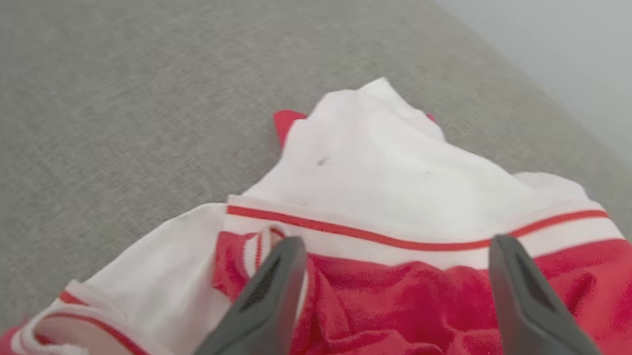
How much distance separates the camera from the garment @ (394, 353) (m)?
0.143 metres
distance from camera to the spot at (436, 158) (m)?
0.197 metres
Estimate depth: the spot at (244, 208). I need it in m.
0.192 metres
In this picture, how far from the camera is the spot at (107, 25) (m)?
0.252 metres
